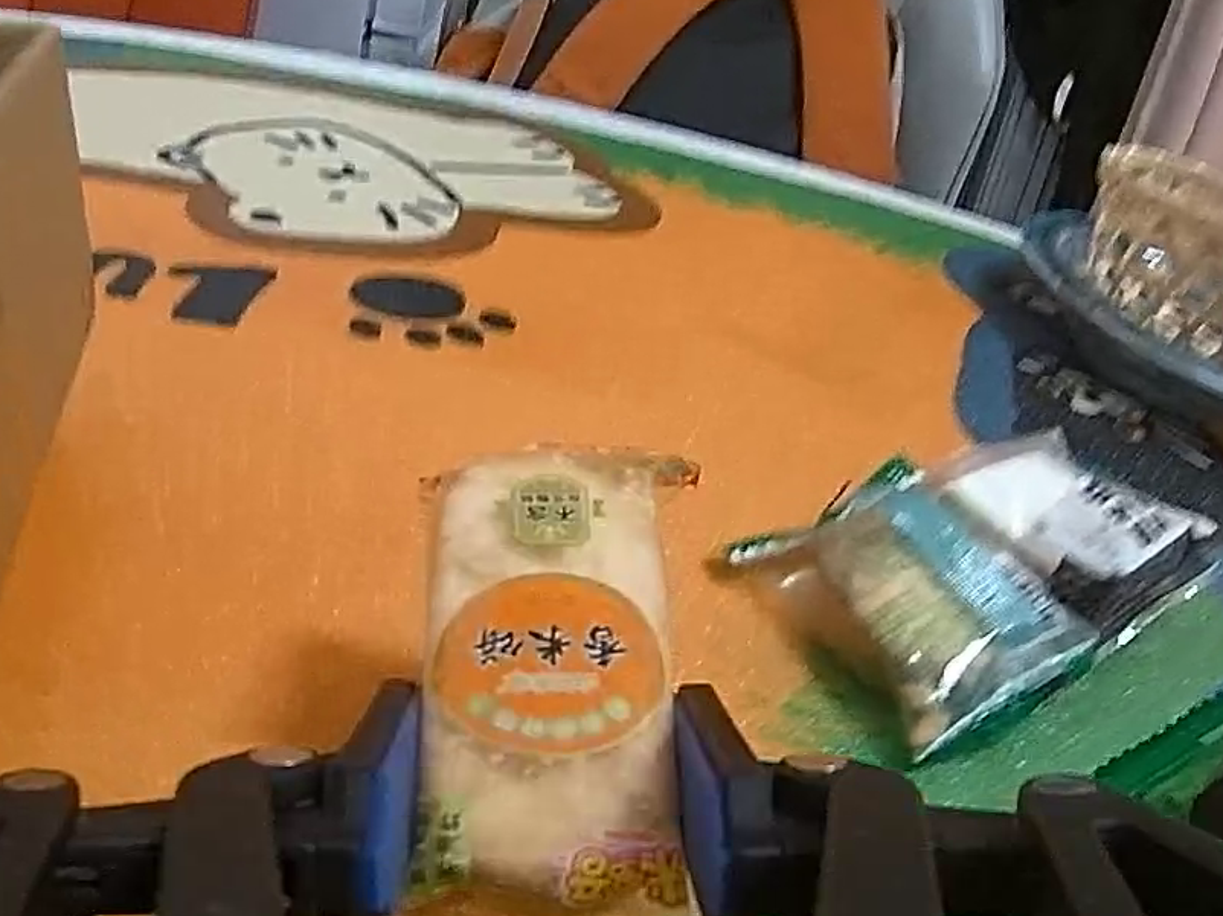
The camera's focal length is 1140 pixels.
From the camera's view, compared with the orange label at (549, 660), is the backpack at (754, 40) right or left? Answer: Right
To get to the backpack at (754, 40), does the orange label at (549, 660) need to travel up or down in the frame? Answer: Up
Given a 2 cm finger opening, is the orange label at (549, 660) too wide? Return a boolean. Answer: True
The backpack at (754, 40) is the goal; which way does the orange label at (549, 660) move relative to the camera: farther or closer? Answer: Farther
